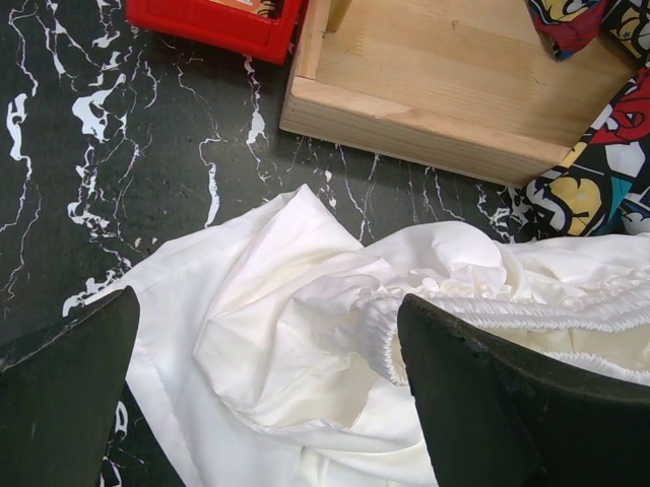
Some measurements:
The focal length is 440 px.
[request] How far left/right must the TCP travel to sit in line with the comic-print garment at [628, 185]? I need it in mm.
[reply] 264 mm to the right
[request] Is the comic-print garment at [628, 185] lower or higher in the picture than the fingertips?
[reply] higher
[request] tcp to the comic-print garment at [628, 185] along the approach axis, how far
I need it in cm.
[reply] roughly 15.7 cm
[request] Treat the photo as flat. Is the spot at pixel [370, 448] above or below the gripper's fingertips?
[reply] below
